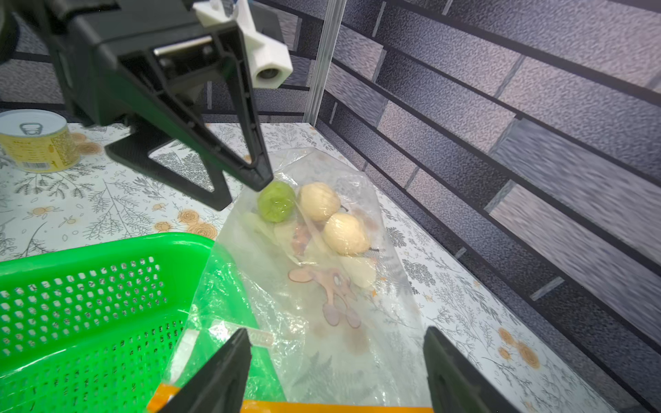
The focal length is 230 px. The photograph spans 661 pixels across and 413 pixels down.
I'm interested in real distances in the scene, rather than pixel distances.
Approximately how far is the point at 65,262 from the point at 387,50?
27.90 inches

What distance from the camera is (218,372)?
2.78 inches

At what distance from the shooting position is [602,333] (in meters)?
0.428

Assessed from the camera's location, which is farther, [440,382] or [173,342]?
[173,342]

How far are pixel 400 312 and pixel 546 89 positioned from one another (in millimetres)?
458

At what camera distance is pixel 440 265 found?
519 millimetres

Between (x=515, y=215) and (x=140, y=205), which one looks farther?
(x=515, y=215)

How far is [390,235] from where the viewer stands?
1.769 ft

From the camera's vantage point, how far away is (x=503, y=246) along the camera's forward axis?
1.698ft

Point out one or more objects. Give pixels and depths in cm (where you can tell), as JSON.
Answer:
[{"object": "yellow can", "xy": [38, 141]}, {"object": "strip", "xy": [321, 406]}, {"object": "green fruit", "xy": [276, 207]}, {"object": "pale pear", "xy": [319, 201], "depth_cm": 43.7}]

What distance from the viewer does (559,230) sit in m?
0.446

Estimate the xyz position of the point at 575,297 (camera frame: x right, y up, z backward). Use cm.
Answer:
(46.8, -16.1, -44.6)

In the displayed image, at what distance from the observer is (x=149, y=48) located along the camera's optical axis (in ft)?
0.309

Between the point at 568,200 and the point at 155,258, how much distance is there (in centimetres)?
65.5

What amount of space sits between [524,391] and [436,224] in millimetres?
343

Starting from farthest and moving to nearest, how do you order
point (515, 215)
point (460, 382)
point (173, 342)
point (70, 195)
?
point (515, 215) → point (70, 195) → point (173, 342) → point (460, 382)

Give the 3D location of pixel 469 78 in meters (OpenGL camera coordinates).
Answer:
(0.293, 0.262, -0.500)

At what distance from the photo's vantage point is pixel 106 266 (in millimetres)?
220
